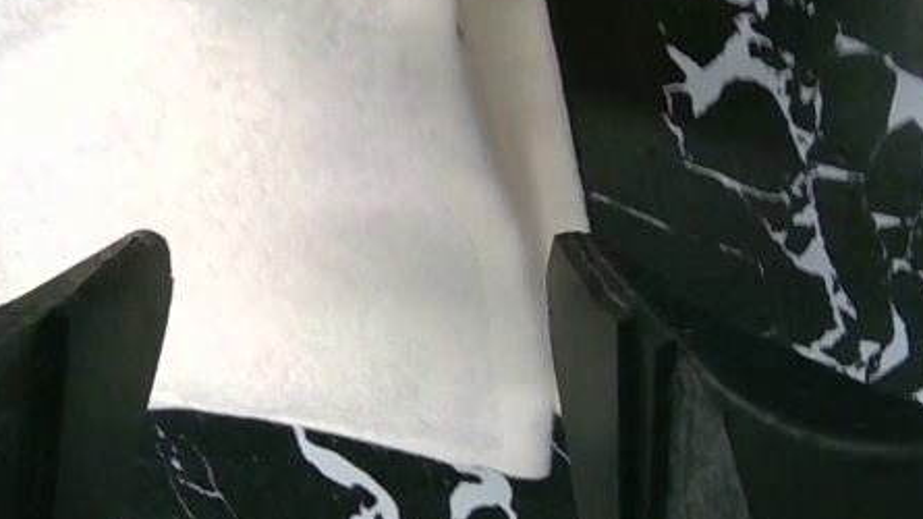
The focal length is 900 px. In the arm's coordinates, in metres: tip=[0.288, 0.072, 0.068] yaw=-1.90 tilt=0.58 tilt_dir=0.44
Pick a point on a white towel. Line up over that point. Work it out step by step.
White towel: pixel (212, 50)
Spot straight below the gripper: (456, 130)
Gap right in the image ≈ -0.058 m
Gap up in the image ≈ 0.010 m
Image right, in the arm's axes = (cos(yaw), sin(yaw)) = (cos(-1.90), sin(-1.90)) = (-0.323, -0.946)
Image up, in the arm's axes = (-sin(yaw), cos(yaw)) = (0.946, -0.323)
Move = gap right × image right + gap up × image up = -0.058 × (-0.323, -0.946) + 0.010 × (0.946, -0.323) = (0.028, 0.052) m
Target = tip + move = (0.288, 0.072) + (0.028, 0.052) = (0.316, 0.124) m
Distance to move = √(0.028² + 0.052²) = 0.059 m
Lined up to begin with (within 0.02 m)? 0.059 ≥ 0.02, so no
